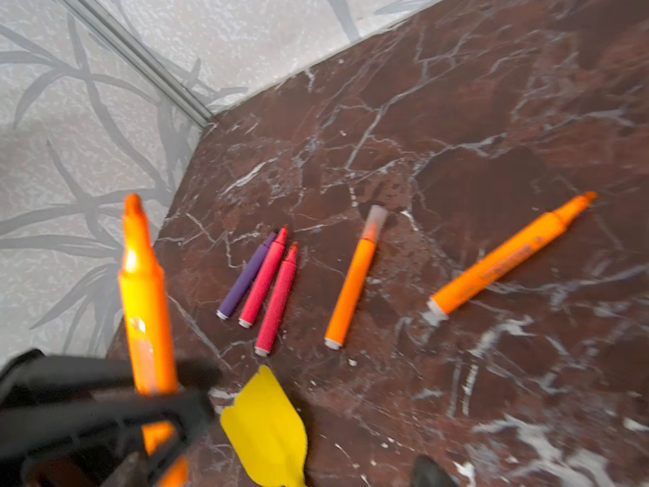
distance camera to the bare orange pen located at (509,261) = 27.5 cm
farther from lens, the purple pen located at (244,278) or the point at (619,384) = the purple pen located at (244,278)
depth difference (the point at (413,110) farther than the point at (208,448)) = 5.8 cm
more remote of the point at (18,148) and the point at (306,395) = the point at (18,148)
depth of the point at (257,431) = 31.8 cm
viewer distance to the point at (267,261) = 41.8 cm
